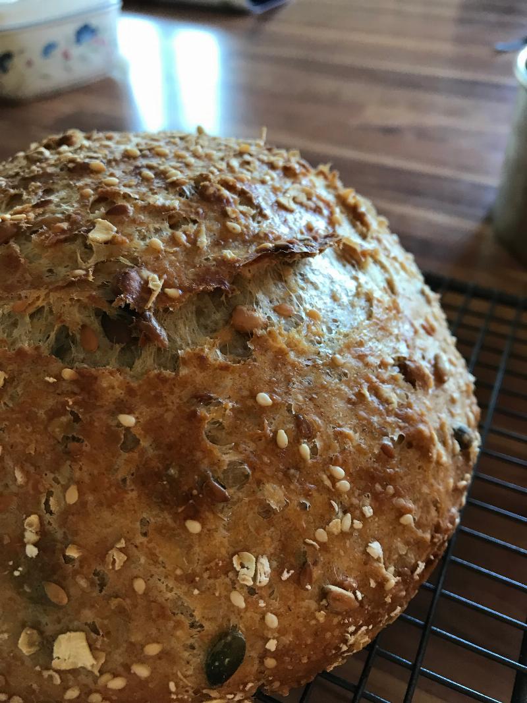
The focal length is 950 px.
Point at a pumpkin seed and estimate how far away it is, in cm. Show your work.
Position in the image: (224, 657)
Endpoints: (211, 685), (238, 630)
Span in pixels = √((238 − 211)² + (685 − 630)²) = 61 px
Real span ≈ 1.1 cm
Distance from the camera = focal length × real span ÷ span in pixels = 950 × 1.1 ÷ 61 = 17.1 cm
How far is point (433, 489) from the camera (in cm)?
20.2
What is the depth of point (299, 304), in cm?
19.9
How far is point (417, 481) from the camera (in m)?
0.199
